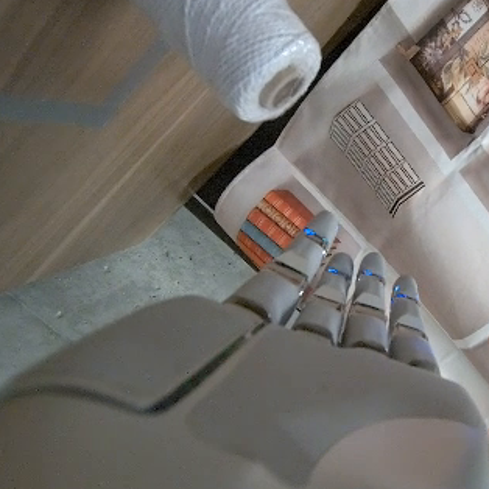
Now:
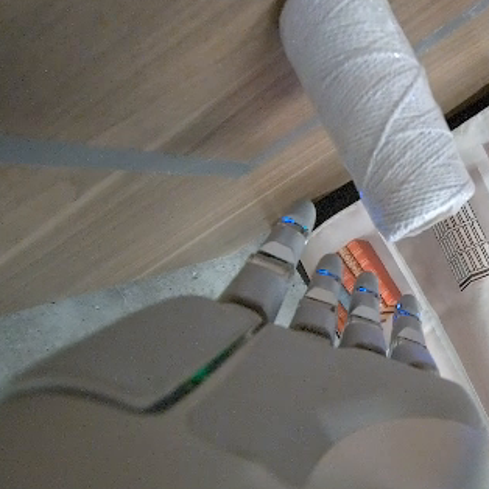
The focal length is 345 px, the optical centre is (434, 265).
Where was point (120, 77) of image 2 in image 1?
out of view
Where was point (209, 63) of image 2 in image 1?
out of view
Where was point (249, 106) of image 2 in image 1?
[62, 16]
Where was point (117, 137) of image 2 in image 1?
out of view
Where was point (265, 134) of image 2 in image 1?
[105, 61]
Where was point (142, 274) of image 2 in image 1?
[36, 274]
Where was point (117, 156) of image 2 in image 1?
out of view
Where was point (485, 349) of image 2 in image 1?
[428, 268]
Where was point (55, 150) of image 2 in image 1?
out of view
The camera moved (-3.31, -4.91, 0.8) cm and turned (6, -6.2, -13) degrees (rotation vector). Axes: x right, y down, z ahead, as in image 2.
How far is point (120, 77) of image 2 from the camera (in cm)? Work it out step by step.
In image 1: out of view, so can't triangulate
Depth by eye ≈ 13.2 cm
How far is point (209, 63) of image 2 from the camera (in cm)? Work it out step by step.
In image 1: out of view, so can't triangulate
Depth by eye ≈ 14.9 cm
